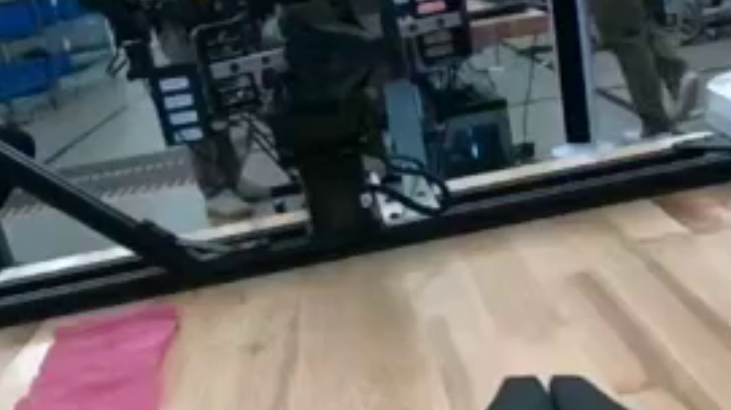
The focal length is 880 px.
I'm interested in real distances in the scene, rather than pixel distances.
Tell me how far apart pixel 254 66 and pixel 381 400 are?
0.797 ft

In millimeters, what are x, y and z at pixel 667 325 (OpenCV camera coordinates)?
(184, 73, 512)

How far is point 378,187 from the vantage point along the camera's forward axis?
30.75 inches

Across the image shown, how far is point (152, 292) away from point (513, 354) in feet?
1.19

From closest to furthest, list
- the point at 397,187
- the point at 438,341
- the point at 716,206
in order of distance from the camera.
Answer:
the point at 438,341, the point at 716,206, the point at 397,187

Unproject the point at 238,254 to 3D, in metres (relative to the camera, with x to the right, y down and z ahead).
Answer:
(-0.105, 0.043, 0.759)

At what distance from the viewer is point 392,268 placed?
2.335ft

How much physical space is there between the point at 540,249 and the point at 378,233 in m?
0.15

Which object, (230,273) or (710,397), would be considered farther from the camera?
(230,273)

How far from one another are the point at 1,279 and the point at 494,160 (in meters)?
2.15

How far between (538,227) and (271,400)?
302 millimetres

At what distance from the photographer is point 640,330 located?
515 mm

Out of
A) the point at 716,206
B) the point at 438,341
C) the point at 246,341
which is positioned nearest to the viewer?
the point at 438,341

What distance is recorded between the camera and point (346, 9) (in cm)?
58.8

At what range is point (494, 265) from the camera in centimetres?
66.6

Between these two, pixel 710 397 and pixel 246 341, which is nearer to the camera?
pixel 710 397

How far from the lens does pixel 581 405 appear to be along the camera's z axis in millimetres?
92

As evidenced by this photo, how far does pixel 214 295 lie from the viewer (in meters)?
0.73

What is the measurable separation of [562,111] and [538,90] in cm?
15.4

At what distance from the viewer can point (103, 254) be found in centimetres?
85.0

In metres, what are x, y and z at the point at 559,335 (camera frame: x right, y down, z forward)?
(0.121, 0.081, 0.530)

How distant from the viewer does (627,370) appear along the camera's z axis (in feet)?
1.55
